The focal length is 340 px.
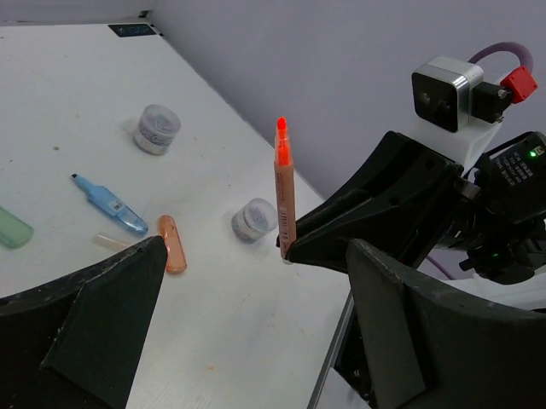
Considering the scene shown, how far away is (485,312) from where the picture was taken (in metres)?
0.067

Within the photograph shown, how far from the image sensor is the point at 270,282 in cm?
53.0

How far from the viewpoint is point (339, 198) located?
0.808 ft

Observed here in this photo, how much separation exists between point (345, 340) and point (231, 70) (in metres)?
0.612

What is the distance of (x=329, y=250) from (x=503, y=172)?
0.155m

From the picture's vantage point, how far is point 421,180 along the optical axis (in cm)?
22.6

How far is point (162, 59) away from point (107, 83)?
174 millimetres

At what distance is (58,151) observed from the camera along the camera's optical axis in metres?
0.436

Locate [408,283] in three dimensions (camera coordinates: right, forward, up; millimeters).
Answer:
(39, 91, -21)

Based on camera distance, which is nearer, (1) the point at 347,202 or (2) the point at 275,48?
(1) the point at 347,202

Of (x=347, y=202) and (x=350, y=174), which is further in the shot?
(x=350, y=174)

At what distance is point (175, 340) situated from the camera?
0.393 meters

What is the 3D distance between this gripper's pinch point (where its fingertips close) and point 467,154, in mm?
177

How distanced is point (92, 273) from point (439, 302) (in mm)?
94

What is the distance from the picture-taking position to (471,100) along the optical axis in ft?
0.730

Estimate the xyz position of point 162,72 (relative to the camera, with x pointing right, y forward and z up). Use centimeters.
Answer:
(-20.8, 66.4, 27.1)

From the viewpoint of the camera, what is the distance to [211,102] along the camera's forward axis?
2.312 feet

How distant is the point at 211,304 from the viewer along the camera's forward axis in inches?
17.54

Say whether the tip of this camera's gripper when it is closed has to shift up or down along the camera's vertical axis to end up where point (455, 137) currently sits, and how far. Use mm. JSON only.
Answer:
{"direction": "up", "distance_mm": 67}

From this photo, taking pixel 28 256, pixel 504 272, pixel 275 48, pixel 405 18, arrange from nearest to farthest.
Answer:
pixel 504 272
pixel 28 256
pixel 405 18
pixel 275 48

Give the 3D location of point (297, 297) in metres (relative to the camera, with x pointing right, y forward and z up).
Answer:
(0.050, 0.545, -0.147)

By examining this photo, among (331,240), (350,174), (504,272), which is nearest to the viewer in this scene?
(331,240)

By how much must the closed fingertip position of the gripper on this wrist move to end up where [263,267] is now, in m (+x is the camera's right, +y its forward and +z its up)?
(0.000, 0.388, -0.080)

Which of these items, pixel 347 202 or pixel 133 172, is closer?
pixel 347 202

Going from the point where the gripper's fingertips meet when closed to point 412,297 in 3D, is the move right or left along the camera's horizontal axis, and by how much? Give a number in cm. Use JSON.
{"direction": "right", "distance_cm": 4.2}

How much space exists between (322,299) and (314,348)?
3.60 inches

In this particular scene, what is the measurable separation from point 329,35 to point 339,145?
22.2cm
